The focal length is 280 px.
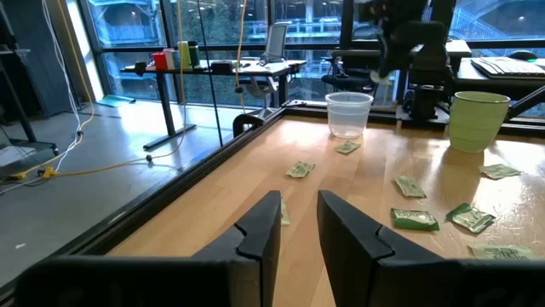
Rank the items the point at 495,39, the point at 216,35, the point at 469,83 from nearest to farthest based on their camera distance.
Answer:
the point at 469,83 < the point at 495,39 < the point at 216,35

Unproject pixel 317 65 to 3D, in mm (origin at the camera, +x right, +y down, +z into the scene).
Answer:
(496, -1061, 3226)

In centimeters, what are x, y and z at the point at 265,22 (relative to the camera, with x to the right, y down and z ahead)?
(-11.4, -157.3, 324.3)

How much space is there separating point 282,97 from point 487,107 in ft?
7.164

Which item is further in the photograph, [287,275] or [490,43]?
[490,43]

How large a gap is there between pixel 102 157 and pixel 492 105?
317.2 cm

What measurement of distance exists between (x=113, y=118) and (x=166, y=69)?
2418 mm

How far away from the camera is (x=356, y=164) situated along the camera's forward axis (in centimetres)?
51.3

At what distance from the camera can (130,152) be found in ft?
9.491

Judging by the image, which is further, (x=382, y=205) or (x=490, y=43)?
(x=490, y=43)

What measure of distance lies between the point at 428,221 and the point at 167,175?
2367mm

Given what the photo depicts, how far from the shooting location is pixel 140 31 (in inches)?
153.79

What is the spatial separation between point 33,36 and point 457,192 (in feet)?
17.021

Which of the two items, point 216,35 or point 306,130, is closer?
point 306,130

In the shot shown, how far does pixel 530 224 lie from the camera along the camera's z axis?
345 mm

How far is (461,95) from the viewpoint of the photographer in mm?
562

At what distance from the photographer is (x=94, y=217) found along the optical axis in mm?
1895

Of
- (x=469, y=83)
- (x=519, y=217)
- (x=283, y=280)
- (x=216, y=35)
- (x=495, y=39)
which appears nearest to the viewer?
(x=283, y=280)

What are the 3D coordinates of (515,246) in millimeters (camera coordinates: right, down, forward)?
(276, 103, 313)

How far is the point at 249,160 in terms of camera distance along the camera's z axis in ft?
1.777

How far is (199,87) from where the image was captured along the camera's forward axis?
3793 mm

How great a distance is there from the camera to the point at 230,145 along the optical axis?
57.4 cm

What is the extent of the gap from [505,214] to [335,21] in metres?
3.064
